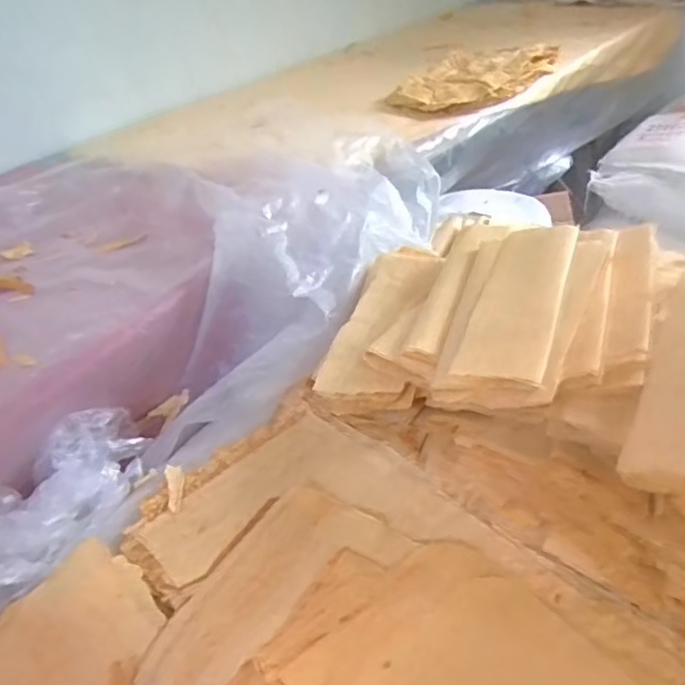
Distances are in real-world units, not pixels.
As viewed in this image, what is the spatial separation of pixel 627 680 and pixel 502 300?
38.1cm

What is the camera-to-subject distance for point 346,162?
120.6 centimetres

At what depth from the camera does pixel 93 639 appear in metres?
0.635

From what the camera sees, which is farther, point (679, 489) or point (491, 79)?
point (491, 79)

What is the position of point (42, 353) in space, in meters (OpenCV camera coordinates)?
(-0.429, 0.016, 0.887)

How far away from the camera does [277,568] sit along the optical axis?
26.45 inches

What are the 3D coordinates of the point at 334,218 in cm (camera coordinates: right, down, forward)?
(-1.3, -20.2, 101.3)

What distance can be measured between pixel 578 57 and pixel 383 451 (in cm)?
144.1

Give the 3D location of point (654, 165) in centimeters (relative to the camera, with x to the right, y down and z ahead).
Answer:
(87.7, -49.8, 173.6)

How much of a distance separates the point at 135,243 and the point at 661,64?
1919 mm

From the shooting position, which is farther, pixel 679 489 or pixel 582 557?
pixel 582 557

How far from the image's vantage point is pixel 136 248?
1.083 m

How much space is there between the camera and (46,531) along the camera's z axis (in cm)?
72.5

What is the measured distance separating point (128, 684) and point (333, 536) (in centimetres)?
25.0

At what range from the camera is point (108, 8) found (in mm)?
1700

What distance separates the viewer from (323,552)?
68.3cm

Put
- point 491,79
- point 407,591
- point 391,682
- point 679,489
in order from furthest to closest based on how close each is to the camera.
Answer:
1. point 491,79
2. point 407,591
3. point 391,682
4. point 679,489

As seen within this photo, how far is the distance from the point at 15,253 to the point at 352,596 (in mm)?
882

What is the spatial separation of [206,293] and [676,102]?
198.2cm

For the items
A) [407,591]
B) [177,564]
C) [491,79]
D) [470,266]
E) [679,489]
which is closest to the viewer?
[679,489]

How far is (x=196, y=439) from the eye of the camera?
2.846 feet

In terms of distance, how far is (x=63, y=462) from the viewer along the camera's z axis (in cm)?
83.8

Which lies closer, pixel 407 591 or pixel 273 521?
pixel 407 591
